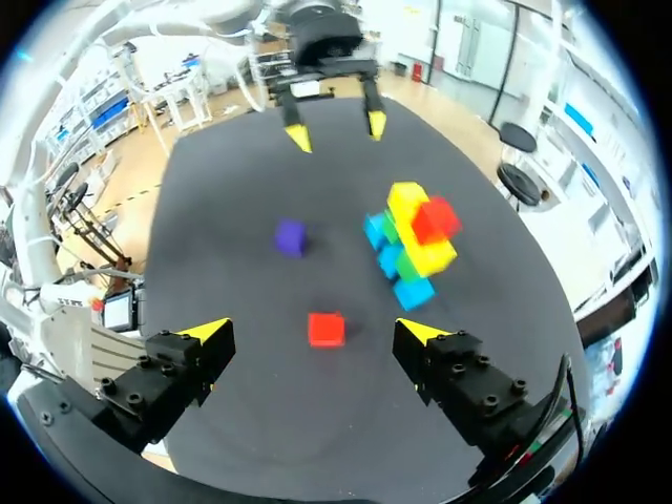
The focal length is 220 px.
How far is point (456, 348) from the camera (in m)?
0.060
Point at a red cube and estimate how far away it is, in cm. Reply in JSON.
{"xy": [326, 326], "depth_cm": 19.9}
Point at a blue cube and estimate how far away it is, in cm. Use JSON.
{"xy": [414, 293], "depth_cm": 21.7}
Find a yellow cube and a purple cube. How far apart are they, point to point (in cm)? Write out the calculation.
Yellow cube: pixel (406, 194), depth: about 21.1 cm
Purple cube: pixel (290, 233), depth: about 25.8 cm
Offset across the image: about 12.9 cm
Depth offset = 25.8 - 21.1 = 4.7 cm
Total distance = sqrt(offset across the image^2 + depth offset^2) = sqrt(12.9^2 + 4.7^2) = 13.7 cm
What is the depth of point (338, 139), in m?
0.426
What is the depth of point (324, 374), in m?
0.199
